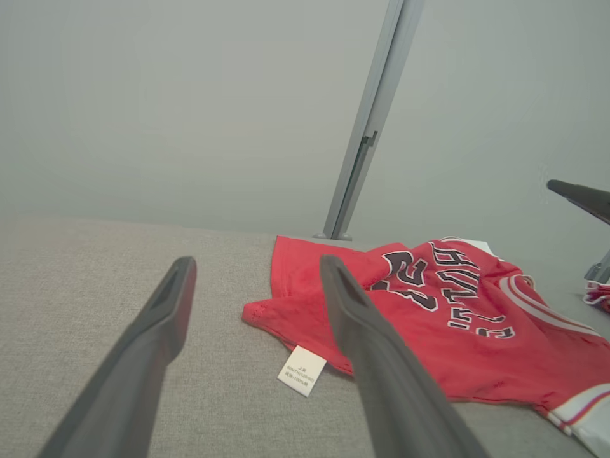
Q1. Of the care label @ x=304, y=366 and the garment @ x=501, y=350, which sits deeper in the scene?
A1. My answer is the garment.

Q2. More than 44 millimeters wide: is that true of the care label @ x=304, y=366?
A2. no

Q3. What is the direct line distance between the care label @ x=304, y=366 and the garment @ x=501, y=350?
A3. They're about 190 millimeters apart.

